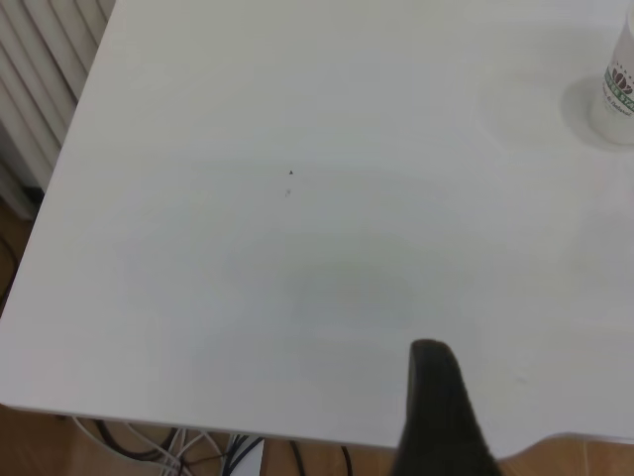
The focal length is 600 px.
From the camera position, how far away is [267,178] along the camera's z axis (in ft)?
1.79

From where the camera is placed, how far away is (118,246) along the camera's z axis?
512 millimetres

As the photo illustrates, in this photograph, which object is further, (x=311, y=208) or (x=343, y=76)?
(x=343, y=76)

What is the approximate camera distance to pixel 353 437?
0.45m

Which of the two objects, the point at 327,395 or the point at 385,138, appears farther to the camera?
the point at 385,138

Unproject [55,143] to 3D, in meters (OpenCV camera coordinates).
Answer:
(-0.482, -0.184, 1.104)

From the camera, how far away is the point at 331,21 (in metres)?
0.63

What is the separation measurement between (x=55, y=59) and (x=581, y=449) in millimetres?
1001

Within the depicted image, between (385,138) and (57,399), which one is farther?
(385,138)

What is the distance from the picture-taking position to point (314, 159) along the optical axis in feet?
1.82

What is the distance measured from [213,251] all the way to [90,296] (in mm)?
103

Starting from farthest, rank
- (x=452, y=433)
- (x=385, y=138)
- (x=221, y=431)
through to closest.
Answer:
(x=385, y=138) → (x=221, y=431) → (x=452, y=433)

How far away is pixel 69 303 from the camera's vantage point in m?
0.49

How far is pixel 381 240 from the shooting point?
51.8 centimetres

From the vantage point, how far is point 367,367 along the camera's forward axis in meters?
0.47

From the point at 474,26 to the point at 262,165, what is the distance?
10.70 inches

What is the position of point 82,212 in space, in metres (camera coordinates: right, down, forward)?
(-0.207, -0.028, 0.526)

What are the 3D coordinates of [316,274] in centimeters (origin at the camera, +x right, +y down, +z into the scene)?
(-0.6, 2.4, 50.3)

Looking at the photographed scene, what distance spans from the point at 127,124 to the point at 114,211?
9.3 centimetres

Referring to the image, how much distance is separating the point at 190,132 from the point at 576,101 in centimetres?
36.7

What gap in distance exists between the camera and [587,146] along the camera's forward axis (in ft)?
1.85

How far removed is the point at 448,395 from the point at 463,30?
0.59 metres

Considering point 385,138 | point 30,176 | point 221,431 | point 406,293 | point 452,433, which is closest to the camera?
point 452,433
